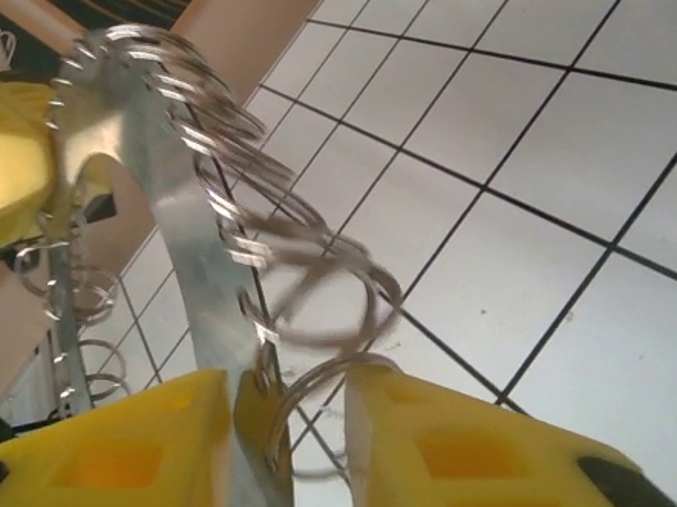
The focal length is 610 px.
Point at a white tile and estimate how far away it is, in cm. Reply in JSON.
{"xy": [605, 137], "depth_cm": 36.1}
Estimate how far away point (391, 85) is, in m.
0.551
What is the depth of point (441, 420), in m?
0.071
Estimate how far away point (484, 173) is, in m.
0.416
